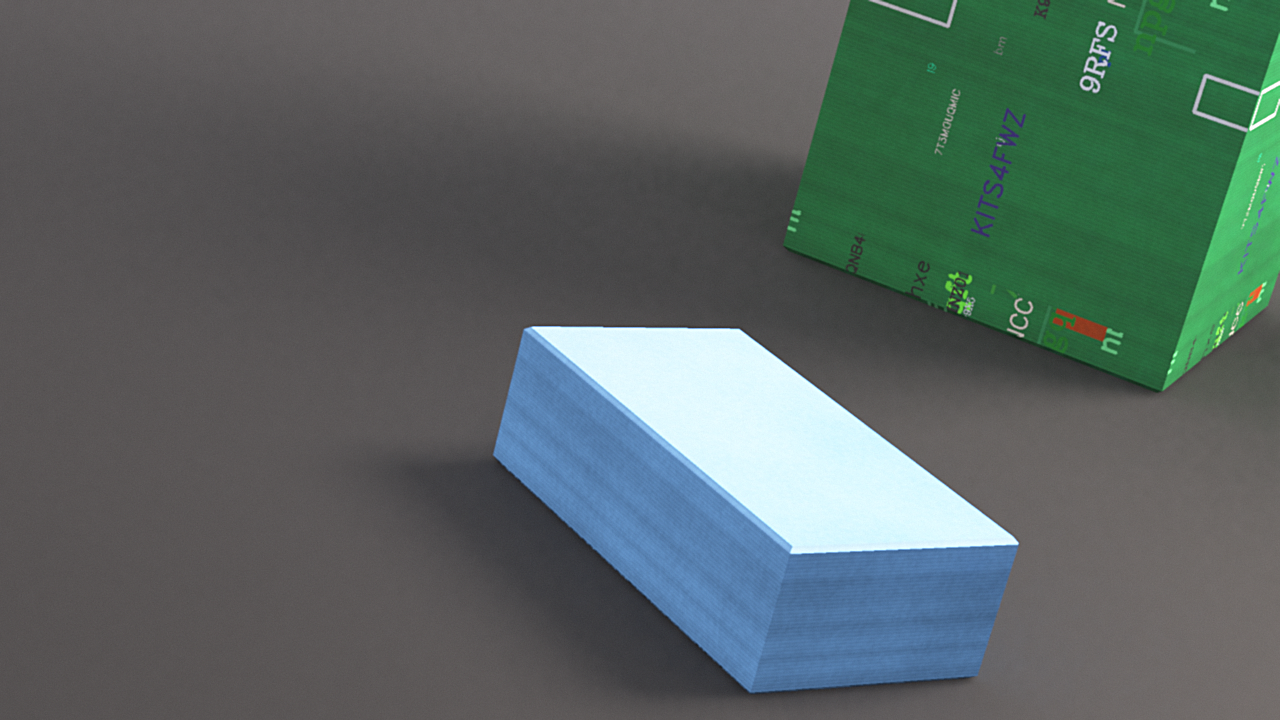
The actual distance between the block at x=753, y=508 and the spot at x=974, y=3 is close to 16 centimeters.
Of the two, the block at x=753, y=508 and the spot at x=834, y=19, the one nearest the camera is the block at x=753, y=508.
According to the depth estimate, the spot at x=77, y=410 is 36 centimeters from the camera.
